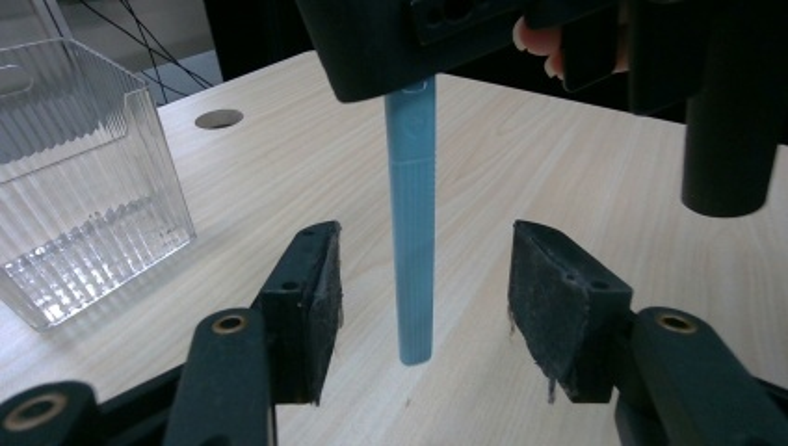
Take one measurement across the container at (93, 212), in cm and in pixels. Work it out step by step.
Actual size ≈ 14.1 cm
Edge pixels: (97, 54), (97, 298)
Size in the image = 298 - 54 = 244 px
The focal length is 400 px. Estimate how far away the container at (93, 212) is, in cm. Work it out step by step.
Distance = focal length · actual size / size in the image = 400 · 14.1 / 244 = 23.1 cm
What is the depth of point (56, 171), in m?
0.190
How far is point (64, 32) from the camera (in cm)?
124.3
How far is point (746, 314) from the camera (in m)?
0.227
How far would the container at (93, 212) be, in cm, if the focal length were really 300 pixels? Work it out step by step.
Distance = focal length · actual size / size in the image = 300 · 14.1 / 244 = 17.3 cm
